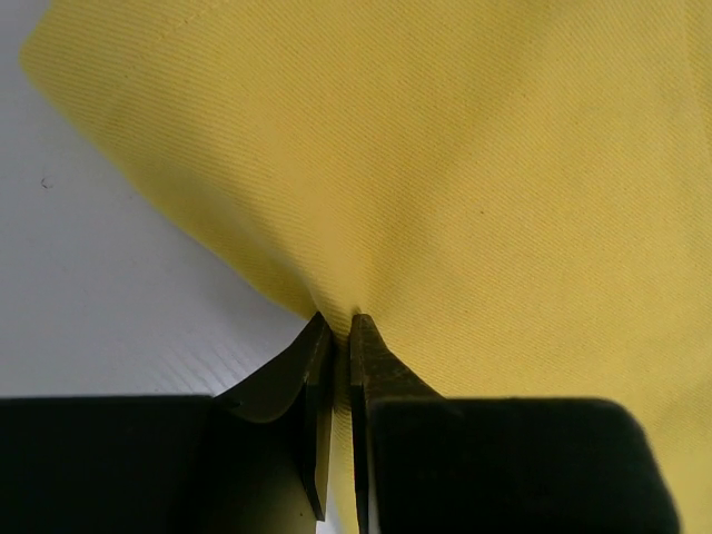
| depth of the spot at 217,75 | 12.0 centimeters |
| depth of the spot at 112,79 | 11.6 centimeters |
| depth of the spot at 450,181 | 14.3 centimeters |
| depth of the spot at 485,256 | 15.0 centimeters |
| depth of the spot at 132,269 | 13.4 centimeters |
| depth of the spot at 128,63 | 11.6 centimeters |
